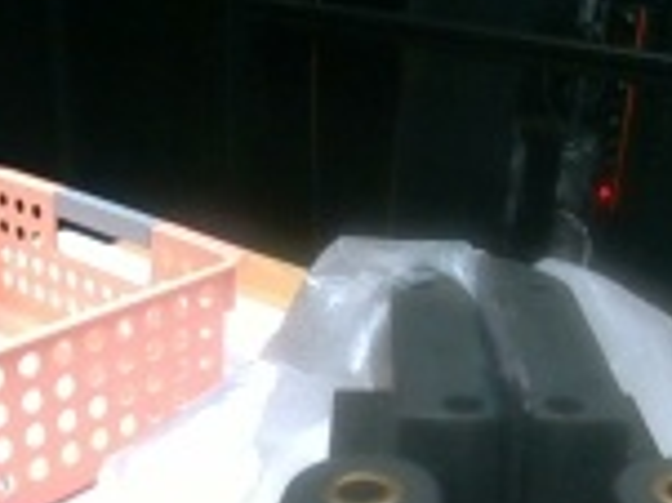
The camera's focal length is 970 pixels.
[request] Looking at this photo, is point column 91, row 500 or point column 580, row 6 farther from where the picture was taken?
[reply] point column 580, row 6
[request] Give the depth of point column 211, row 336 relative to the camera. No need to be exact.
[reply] 44 cm
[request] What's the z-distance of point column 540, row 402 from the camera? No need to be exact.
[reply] 8 cm
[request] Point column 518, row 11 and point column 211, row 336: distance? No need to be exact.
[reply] 133 cm
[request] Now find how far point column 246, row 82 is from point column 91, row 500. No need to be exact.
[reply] 122 cm
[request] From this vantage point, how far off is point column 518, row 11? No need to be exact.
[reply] 164 cm
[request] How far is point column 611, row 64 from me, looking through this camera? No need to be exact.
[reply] 111 cm
